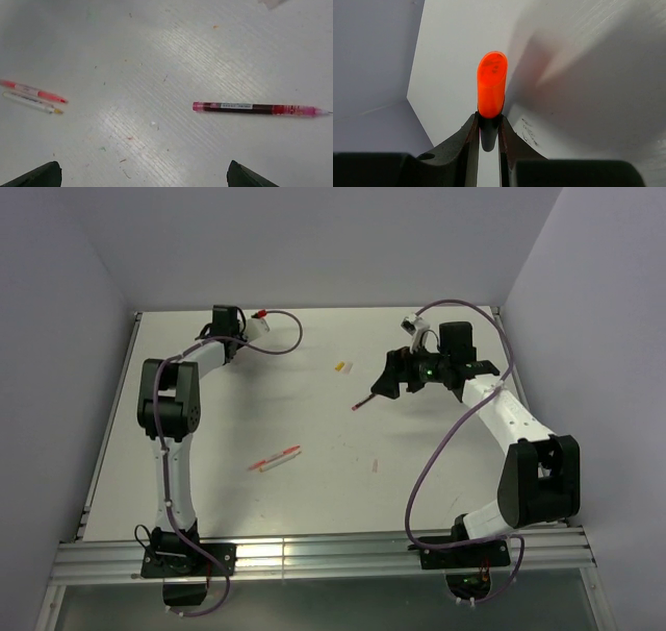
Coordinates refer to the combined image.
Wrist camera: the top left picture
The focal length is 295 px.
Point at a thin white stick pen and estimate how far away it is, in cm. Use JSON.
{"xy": [29, 102], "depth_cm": 40.7}
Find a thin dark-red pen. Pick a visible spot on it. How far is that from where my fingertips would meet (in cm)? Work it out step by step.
Where the fingertips would meet: at (142, 170), depth ≈ 14.9 cm
Thin dark-red pen: at (255, 109), depth ≈ 27.3 cm
Forward = object depth − fingertip depth = 27.3 − 14.9 = 12.4 cm
Right of the fingertips ≈ 10.1 cm
Down from the fingertips ≈ -4.1 cm
Distance = √(forward² + right² + down²) = √(12.4² + 10.1² + (-4.1)²) = 16.5 cm
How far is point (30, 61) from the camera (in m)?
0.420
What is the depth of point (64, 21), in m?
0.398
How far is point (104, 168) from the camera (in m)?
0.350
